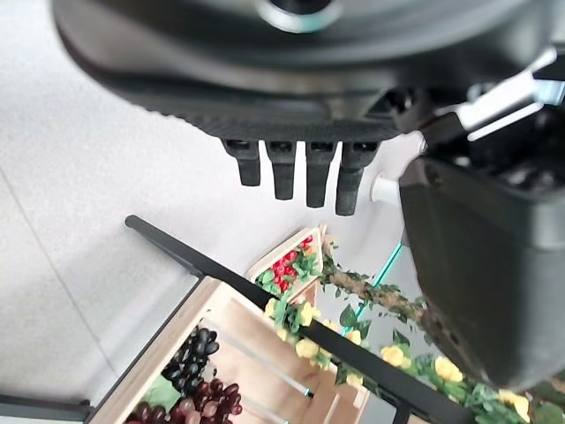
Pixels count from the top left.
Input: Which sits closer to the camera, point (306,250) or point (520,271), in this frame?
Output: It's point (520,271).
Input: Estimate depth: point (222,221). No need to be exact.
Output: I'd say 36 inches.
Input: Point (103,38) vs point (41,313): is the first one nearer the camera? (Y/N)
Output: Y
Input: So how far away from us is point (174,155) in this picture? No need to be exact.
Output: 28 inches from the camera.
Input: Check: point (82,354) nearer than 50 inches to camera? (Y/N)
Output: Y
